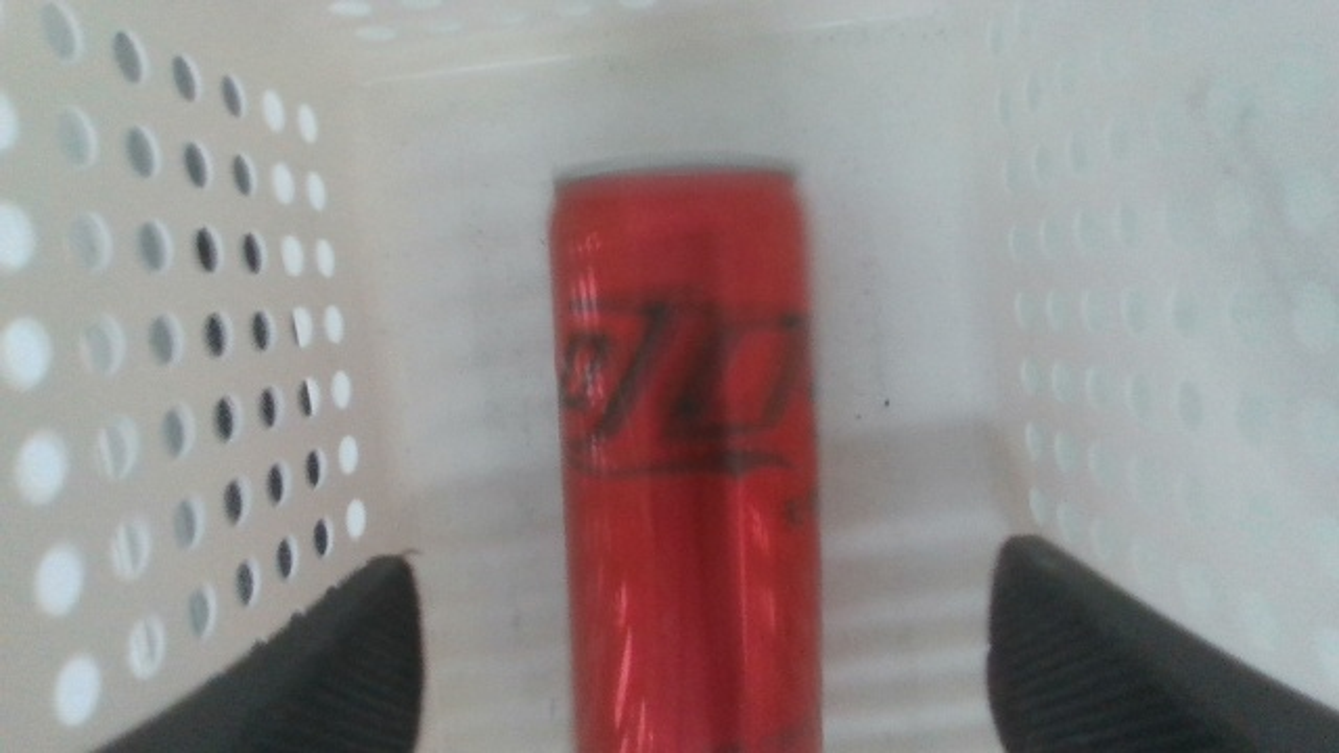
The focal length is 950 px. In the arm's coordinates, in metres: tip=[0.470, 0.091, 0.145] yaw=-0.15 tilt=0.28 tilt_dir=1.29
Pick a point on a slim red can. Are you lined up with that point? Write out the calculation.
Slim red can: at (681, 461)
Where the gripper would land: (682, 510)
Offset right in the picture ≈ 0.001 m
Offset up in the picture ≈ 0.009 m
Picture right, in the arm's axes = (cos(yaw), sin(yaw)) = (cos(-0.15), sin(-0.15)) = (0.989, -0.149)
Picture up, in the arm's axes = (-sin(yaw), cos(yaw)) = (0.149, 0.989)
Move = offset right * picture right + offset up * picture up = 0.001 * (0.989, -0.149) + 0.009 * (0.149, 0.989) = (0.002, 0.009) m
New position = tip + move = (0.470, 0.091) + (0.002, 0.009) = (0.472, 0.100) m
Length of the move = sqrt(0.002^2 + 0.009^2) = 0.009 m
Lined up (within 0.02 m)? 0.009 < 0.02, so yes
